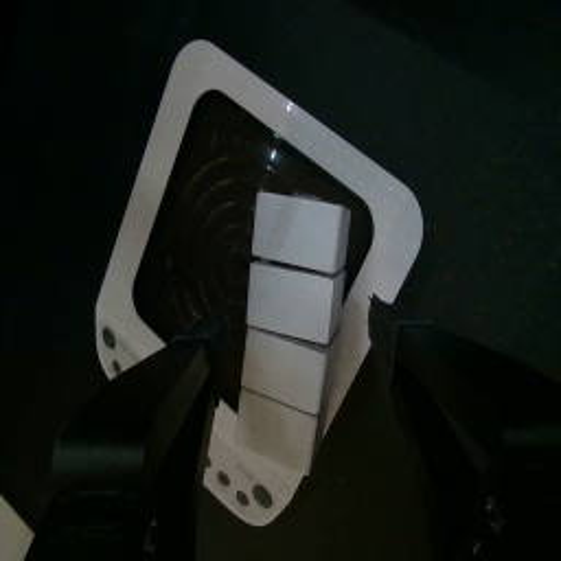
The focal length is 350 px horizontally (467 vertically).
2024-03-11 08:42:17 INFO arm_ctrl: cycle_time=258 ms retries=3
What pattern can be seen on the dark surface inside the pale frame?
It has curved, concentric ring-like lines.
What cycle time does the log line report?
The log line reports a cycle time of 258 ms.
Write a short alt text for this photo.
A dim view between two black gripper fingers of a row of white blocks over a flat object with a pale frame and dark center.
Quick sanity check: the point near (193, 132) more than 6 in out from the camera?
Yep.
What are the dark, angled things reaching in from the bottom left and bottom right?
The gripper's fingers
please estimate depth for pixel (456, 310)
~7.1 in.
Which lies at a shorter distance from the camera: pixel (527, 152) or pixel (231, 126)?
Pixel (527, 152).
